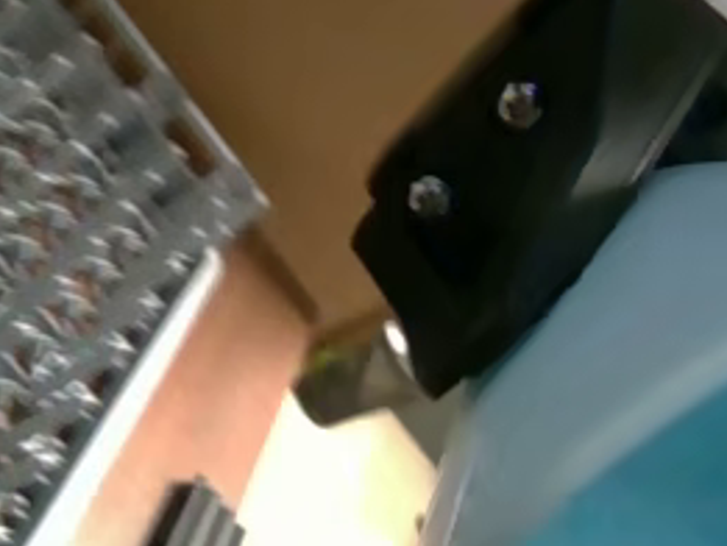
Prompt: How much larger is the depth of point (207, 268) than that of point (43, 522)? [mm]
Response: 260

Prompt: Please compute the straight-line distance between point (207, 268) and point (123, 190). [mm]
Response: 108

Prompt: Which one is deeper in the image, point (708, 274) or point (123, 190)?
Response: point (123, 190)

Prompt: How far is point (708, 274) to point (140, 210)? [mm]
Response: 634

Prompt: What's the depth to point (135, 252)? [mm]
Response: 674

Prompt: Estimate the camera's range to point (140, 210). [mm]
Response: 692

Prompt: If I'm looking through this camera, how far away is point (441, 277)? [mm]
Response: 147

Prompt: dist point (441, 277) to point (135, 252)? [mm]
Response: 560

